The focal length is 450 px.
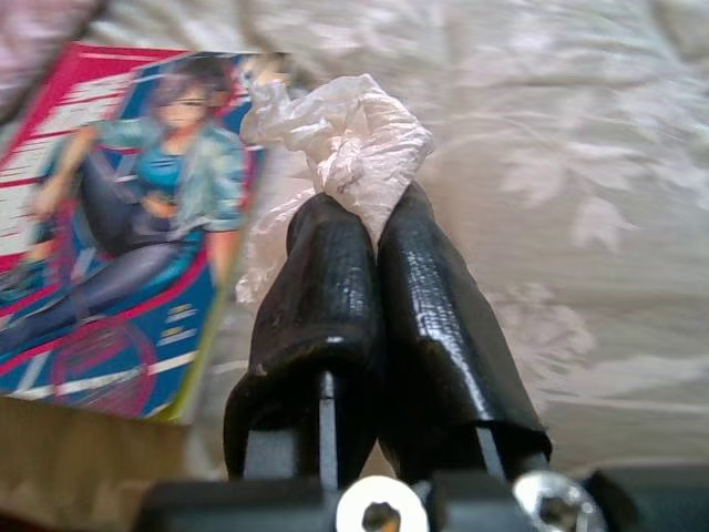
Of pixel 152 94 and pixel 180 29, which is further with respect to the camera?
pixel 180 29

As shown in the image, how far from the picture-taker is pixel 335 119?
0.103 m

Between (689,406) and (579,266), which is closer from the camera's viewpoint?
(689,406)

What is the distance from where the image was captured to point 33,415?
202mm

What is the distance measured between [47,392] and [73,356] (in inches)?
0.67

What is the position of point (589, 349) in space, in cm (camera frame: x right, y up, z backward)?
(10.5, -3.9, -19.7)

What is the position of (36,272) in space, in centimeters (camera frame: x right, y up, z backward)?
(-15.1, -0.5, -21.2)

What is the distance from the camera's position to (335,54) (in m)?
0.284

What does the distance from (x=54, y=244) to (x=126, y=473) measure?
4.50 inches

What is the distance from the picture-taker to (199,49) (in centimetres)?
28.7

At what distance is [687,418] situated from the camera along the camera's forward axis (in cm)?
18.4

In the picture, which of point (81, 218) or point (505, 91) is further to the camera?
point (505, 91)

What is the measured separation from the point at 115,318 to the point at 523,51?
0.915ft

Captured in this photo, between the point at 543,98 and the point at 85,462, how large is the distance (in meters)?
0.306

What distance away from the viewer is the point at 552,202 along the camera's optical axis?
23.1 centimetres

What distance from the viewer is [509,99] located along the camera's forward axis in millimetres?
265

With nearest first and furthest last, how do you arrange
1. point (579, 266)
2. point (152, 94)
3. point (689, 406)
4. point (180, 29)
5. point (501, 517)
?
point (501, 517)
point (689, 406)
point (579, 266)
point (152, 94)
point (180, 29)

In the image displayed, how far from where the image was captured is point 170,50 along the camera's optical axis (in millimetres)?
273

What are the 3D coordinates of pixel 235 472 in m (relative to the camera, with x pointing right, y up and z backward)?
(-0.020, -0.036, -0.077)

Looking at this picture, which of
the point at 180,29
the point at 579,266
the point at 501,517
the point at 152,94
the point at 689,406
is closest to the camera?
the point at 501,517

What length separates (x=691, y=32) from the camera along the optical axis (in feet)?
0.919

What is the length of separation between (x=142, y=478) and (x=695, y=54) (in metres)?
0.383

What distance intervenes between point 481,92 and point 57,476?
0.981 ft
